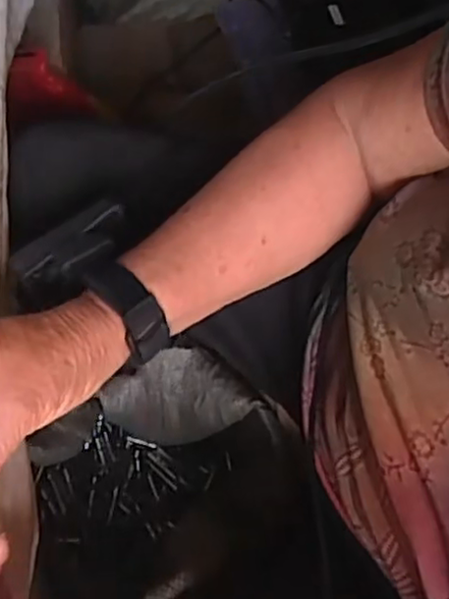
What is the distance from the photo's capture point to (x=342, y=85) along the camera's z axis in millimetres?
392

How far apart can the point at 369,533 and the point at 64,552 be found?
38.6cm

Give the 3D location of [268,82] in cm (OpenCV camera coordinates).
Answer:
(5.2, -26.0, 77.1)

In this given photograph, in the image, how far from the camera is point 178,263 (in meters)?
0.35

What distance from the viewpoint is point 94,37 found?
1.14m

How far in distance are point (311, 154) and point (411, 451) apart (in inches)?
6.54

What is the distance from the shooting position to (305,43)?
716 mm

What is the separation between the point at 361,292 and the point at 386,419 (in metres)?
0.07

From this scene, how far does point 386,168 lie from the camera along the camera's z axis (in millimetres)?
377

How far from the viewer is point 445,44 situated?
0.33 meters

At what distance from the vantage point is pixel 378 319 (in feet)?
1.19

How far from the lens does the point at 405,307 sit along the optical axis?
0.34m

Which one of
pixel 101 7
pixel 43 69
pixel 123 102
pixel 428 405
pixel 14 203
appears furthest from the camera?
pixel 101 7

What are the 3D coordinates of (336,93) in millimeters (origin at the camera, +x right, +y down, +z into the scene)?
(66, -123, 390)

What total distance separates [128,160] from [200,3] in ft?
2.81

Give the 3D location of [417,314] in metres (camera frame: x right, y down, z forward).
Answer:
(0.093, 0.006, 0.338)

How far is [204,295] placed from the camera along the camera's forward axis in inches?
14.61

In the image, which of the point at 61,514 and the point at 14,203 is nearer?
the point at 14,203

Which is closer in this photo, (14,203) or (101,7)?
(14,203)

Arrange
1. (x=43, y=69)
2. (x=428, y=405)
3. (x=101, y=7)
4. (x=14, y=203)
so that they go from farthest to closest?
(x=101, y=7) > (x=43, y=69) > (x=14, y=203) > (x=428, y=405)

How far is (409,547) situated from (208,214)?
0.650ft

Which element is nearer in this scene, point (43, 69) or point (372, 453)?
point (372, 453)

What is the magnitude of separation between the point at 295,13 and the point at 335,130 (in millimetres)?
385
